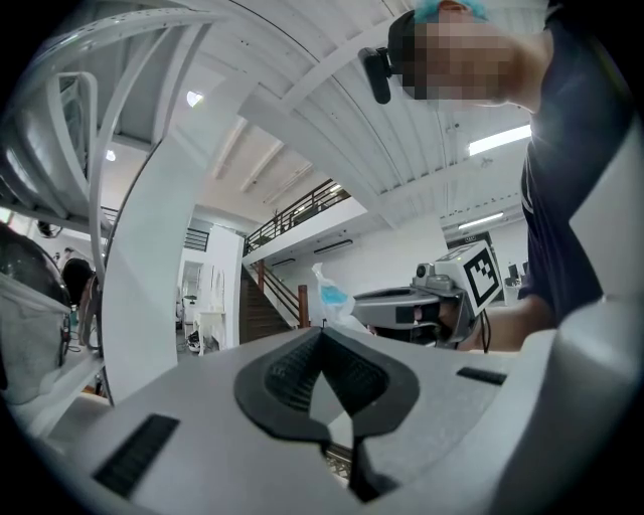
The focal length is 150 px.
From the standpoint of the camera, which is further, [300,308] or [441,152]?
[300,308]

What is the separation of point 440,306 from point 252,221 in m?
6.535

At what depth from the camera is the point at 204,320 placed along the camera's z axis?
2013mm

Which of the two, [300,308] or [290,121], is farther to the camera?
[300,308]

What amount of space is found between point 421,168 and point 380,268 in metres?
2.199

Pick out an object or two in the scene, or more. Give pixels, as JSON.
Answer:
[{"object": "bag", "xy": [331, 295]}]

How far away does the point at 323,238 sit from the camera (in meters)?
4.016

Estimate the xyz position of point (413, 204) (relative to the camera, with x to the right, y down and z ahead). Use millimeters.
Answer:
(1834, -1006, 2694)

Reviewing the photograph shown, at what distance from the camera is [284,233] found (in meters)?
3.962

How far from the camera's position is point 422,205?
2.726m

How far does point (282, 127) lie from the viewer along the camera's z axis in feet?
3.491

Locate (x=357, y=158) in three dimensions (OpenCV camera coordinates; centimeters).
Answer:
(45.8, -121.7, 170.1)

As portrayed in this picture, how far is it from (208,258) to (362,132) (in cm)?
458.7

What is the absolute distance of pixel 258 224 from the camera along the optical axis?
591.8 centimetres

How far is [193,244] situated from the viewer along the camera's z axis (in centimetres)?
439.9

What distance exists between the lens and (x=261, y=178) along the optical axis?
195.12 inches

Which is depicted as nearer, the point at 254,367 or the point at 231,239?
the point at 254,367

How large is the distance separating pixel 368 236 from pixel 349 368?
12.523 feet
